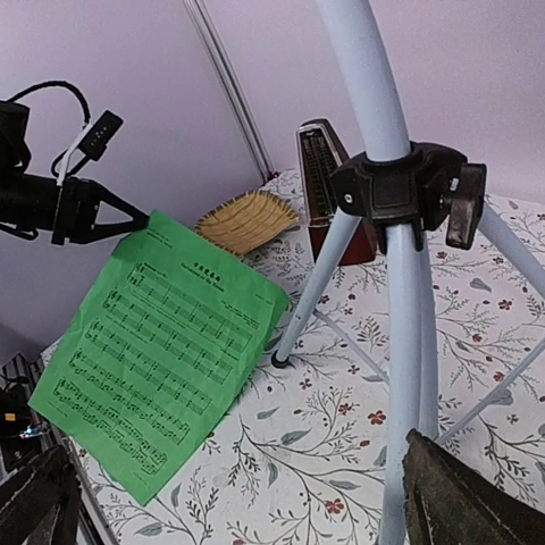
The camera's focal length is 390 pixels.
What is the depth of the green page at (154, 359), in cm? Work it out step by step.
Physical size ≈ 20.6 cm
Edges: (78, 311), (228, 406)
Size in the image = √((228 − 78)² + (406 − 311)²) = 178 px
Depth = focal length × physical size / size in the image = 390 × 20.6 / 178 = 45.1 cm
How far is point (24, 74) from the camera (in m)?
0.59
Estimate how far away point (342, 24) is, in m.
0.11
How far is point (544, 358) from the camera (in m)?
0.29
